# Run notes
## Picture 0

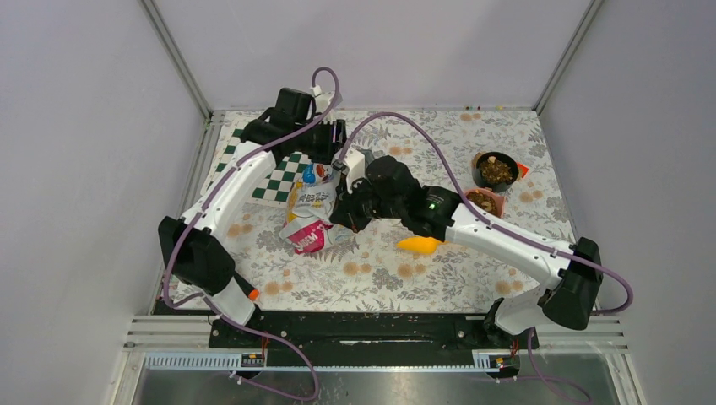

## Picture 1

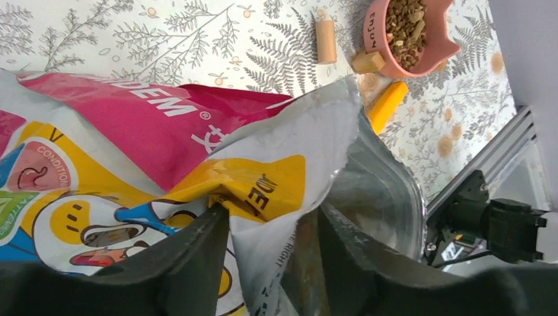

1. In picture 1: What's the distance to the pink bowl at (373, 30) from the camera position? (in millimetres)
436 mm
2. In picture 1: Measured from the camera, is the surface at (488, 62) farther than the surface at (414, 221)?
yep
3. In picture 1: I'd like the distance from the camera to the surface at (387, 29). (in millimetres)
449 mm
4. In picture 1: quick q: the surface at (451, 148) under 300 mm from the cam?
nope
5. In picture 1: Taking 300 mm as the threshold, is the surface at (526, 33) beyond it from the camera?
yep
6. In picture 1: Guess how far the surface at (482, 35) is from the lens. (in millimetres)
608 mm
